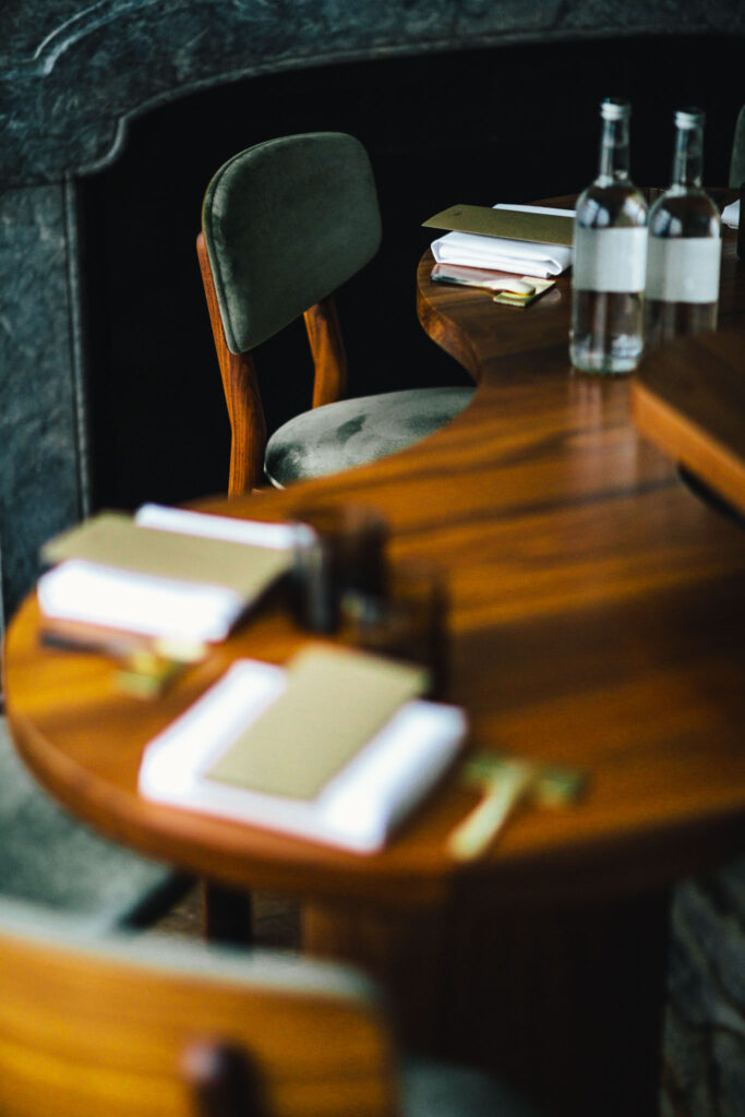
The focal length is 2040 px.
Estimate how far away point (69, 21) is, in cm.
270.8
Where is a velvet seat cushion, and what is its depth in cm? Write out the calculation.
Position in the image: (359, 432)
Edge pixels: (265, 464), (472, 392)
Span in the image = sqrt((472 - 265)**2 + (464 - 392)**2) = 219 px
True span ~ 29.3 cm
Distance from the camera = focal length * true span / span in the image = 2040 * 29.3 / 219 = 272.9 cm
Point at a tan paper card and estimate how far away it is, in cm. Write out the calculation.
Position in the image: (169, 554)
Edge pixels: (50, 541), (287, 567)
Span in the image = sqrt((287 - 50)**2 + (567 - 541)**2) = 238 px
True span ~ 19.5 cm
Distance from the camera = focal length * true span / span in the image = 2040 * 19.5 / 238 = 167.1 cm
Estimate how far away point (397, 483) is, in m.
1.876
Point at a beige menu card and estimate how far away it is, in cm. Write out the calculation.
Position in the image: (317, 722)
Edge pixels: (224, 782), (407, 663)
Span in the image = sqrt((407 - 224)**2 + (782 - 663)**2) = 218 px
True span ~ 15.6 cm
Distance from the camera = focal length * true span / span in the image = 2040 * 15.6 / 218 = 146.0 cm
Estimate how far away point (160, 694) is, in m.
1.556
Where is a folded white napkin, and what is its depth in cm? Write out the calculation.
Position in the image: (337, 802)
Edge pixels: (143, 755), (440, 773)
Span in the image = sqrt((440 - 143)**2 + (773 - 755)**2) = 298 px
True span ~ 20.9 cm
Distance from the camera = focal length * true span / span in the image = 2040 * 20.9 / 298 = 143.1 cm
